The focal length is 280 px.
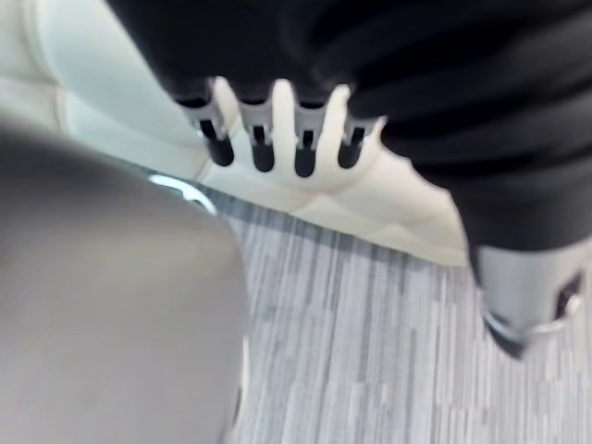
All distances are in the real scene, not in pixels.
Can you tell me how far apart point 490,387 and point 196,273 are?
1.178m

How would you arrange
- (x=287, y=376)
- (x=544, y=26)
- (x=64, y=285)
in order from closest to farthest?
(x=544, y=26) → (x=64, y=285) → (x=287, y=376)

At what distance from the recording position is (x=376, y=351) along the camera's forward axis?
30.36 inches

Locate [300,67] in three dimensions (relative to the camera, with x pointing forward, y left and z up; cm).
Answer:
(11.6, 0.1, 6.8)

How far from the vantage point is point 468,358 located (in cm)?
92.9

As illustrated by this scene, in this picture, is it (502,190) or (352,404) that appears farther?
(352,404)

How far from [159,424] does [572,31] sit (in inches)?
8.75

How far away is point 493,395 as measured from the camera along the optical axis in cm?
95.1

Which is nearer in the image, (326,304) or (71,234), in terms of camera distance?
(71,234)

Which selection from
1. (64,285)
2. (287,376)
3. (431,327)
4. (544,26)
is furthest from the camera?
(431,327)

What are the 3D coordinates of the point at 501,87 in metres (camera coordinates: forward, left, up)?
(0.088, -0.063, 0.045)

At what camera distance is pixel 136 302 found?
13.1cm

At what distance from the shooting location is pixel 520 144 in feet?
0.330

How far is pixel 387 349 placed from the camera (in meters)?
0.789

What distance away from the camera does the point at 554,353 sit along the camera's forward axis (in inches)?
44.92

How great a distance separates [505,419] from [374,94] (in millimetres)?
1309

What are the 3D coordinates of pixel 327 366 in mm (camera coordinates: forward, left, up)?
(685, -61, -338)

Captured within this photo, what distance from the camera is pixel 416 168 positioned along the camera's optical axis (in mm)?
134

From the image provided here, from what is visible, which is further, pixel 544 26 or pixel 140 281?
pixel 140 281

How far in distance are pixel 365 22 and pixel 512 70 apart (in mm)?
47

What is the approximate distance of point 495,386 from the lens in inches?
37.87

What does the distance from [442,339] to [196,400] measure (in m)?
0.922

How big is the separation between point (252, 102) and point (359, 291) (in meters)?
0.676
